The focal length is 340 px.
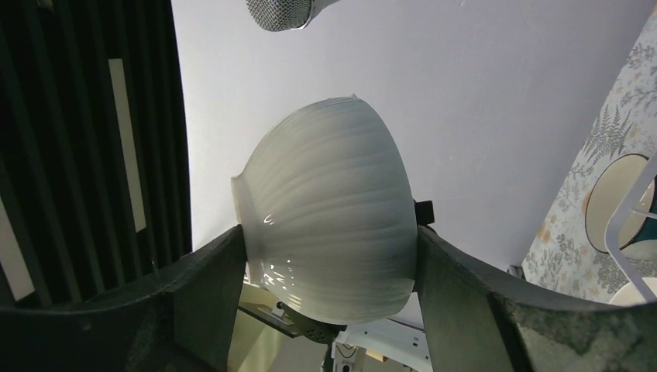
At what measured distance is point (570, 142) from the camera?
0.655 m

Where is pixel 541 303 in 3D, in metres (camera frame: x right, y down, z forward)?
(0.039, 0.021, 0.062)

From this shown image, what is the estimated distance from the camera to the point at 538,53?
611 mm

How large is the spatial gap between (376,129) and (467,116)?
0.629 m

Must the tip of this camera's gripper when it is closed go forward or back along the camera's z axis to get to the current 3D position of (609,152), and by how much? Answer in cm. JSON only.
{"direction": "forward", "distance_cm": 36.9}

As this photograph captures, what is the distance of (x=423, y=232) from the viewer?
130 millimetres

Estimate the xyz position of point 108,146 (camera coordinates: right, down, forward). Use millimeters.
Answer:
(-1372, -268, 2037)

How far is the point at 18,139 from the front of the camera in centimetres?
164.8

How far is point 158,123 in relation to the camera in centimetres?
242.3

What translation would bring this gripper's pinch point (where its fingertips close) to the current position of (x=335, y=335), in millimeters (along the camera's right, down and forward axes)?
(7, 228, 418)

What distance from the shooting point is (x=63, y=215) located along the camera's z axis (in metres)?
2.027

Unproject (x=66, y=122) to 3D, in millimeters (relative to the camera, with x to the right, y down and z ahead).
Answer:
(-1509, -381, 1883)

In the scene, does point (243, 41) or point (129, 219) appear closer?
point (243, 41)

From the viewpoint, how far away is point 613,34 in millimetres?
568

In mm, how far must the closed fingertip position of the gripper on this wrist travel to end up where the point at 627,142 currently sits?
551

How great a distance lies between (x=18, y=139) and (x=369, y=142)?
7.205 ft

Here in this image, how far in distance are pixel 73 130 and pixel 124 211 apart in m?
0.612

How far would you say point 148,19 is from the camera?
210.4cm

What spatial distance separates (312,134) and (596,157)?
0.613 m

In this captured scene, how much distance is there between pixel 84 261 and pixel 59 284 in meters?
0.184

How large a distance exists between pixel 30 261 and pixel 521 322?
2.536m

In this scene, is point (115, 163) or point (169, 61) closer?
point (115, 163)

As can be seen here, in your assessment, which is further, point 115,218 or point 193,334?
point 115,218

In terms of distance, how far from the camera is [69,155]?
188.1 cm

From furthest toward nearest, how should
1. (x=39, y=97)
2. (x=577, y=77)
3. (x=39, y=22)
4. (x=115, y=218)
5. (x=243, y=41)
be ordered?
(x=115, y=218) > (x=39, y=97) > (x=39, y=22) > (x=243, y=41) > (x=577, y=77)

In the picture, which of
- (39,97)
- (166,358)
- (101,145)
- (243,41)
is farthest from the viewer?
(101,145)

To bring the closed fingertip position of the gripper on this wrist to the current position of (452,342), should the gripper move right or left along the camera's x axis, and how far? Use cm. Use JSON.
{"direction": "right", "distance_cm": 3.6}
